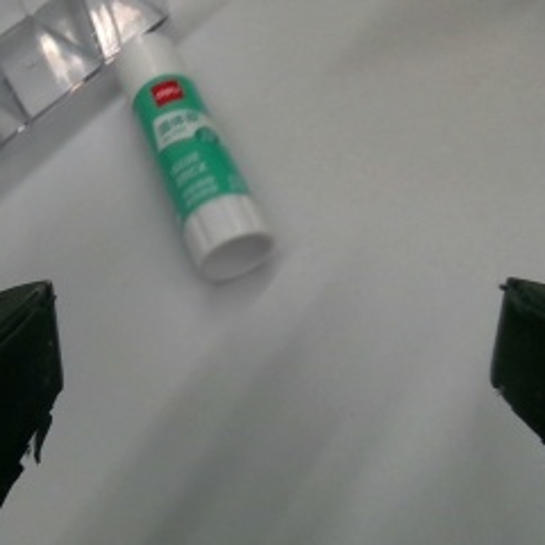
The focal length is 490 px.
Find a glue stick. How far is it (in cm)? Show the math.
Location: (205, 160)
Endpoints: (160, 168), (223, 141)
Size in the image = √((223 − 160)² + (168 − 141)²) = 69 px
Physical size ≈ 2.2 cm
Depth = focal length × physical size / size in the image = 490 × 2.2 / 69 = 15.6 cm
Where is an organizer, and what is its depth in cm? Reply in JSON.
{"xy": [3, 78], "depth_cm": 20.6}
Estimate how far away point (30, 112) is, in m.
0.20
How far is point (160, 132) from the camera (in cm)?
16.2
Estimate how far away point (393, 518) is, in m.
0.13
